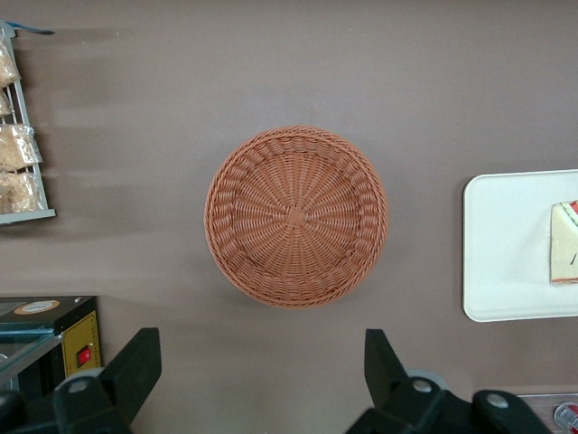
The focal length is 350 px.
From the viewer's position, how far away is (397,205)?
616 mm

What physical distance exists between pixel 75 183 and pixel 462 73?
27.25 inches

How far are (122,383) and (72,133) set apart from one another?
0.612 meters

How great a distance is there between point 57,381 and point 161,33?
56.7 centimetres

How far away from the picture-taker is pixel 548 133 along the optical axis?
0.604 m

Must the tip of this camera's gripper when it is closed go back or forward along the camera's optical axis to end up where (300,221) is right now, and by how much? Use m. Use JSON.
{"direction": "forward", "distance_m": 0.439}

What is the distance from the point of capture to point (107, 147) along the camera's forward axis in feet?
1.967

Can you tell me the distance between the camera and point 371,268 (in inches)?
22.38

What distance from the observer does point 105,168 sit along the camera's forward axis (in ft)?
1.981

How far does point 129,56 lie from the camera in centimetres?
58.3

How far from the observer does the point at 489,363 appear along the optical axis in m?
0.654

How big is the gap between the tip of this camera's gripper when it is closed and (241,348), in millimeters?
522

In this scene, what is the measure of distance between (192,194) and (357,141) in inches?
11.77

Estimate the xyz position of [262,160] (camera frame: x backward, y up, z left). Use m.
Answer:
(-0.587, 0.102, 0.049)

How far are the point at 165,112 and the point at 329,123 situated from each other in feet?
0.915

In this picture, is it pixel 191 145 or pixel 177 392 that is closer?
pixel 191 145

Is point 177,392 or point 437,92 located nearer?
point 437,92

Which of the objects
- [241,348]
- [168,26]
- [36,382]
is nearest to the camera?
[36,382]

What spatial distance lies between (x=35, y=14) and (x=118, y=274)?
45.1cm

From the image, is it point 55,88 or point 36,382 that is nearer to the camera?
point 36,382

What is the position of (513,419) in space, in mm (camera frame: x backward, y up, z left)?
(-88, -50, -56)

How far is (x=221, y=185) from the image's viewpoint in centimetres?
56.2

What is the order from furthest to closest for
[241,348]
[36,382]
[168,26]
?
[241,348] → [168,26] → [36,382]

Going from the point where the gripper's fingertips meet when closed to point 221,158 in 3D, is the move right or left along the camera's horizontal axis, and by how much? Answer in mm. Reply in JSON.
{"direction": "left", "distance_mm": 108}

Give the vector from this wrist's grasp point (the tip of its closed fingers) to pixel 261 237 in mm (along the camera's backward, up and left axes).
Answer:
(-444, 25, 40)

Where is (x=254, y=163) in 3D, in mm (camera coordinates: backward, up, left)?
(-584, 97, 62)

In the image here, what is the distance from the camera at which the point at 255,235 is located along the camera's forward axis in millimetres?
608
